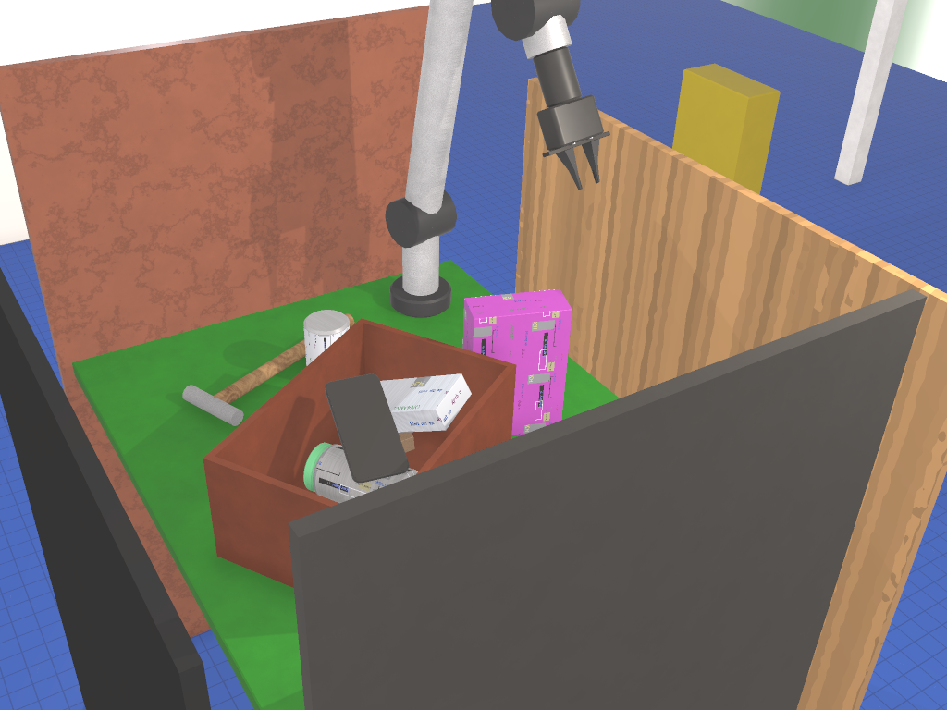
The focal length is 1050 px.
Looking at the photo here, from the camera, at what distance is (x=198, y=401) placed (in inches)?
65.63

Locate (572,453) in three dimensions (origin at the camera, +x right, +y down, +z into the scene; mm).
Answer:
(92, 91, 975)

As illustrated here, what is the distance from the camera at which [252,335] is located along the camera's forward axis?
1.866 metres

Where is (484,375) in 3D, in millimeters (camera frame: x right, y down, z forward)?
(16, 30, 1538)

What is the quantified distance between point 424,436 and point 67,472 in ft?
1.985

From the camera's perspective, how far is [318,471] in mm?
1424

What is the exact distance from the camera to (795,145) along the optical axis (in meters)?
4.853

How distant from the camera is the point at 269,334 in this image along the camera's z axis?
73.63 inches

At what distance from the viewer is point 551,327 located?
155.2cm

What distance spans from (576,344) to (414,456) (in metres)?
0.635

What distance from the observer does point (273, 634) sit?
130.5cm

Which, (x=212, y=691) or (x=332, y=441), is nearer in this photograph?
(x=332, y=441)

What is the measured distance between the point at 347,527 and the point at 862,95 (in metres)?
4.025

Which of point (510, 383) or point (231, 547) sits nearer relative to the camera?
point (231, 547)

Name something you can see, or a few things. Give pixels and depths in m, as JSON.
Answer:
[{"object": "phone", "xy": [366, 428], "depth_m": 1.419}, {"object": "hammer", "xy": [244, 385], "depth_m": 1.703}]

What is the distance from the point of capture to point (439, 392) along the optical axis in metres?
1.452

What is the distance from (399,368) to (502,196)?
2787 mm

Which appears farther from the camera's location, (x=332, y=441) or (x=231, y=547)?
(x=332, y=441)
